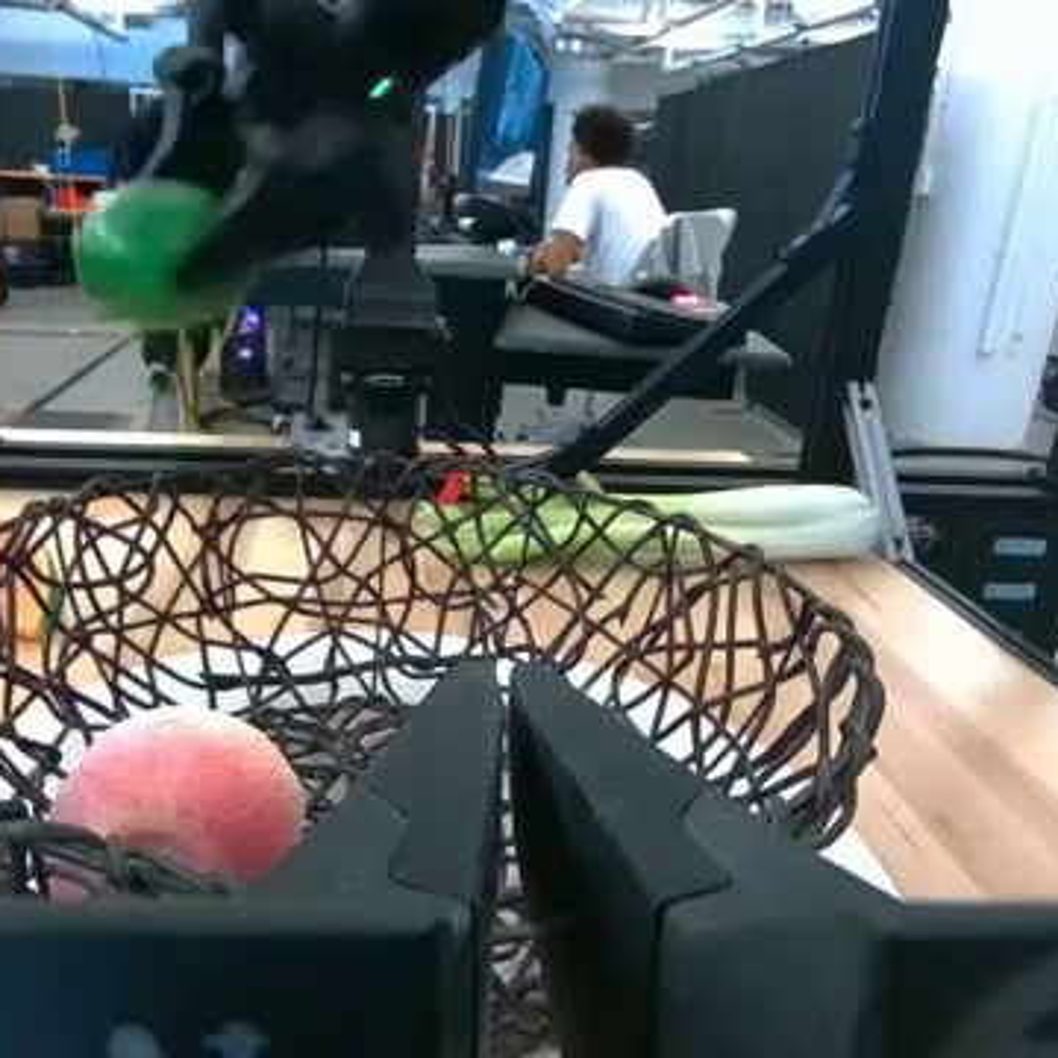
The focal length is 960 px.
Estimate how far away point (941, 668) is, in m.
0.552
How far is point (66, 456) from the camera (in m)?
0.823
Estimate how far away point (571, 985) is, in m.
0.079
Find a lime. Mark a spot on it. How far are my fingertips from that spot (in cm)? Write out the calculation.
Where the fingertips would meet: at (508, 704), depth ≈ 11.0 cm
Lime: at (154, 251), depth ≈ 40.8 cm
Forward = object depth − fingertip depth = 40.8 − 11.0 = 29.8 cm
Right of the fingertips ≈ -12.4 cm
Down from the fingertips ≈ -14.2 cm
Distance = √(forward² + right² + down²) = √(29.8² + (-12.4)² + (-14.2)²) = 35.3 cm
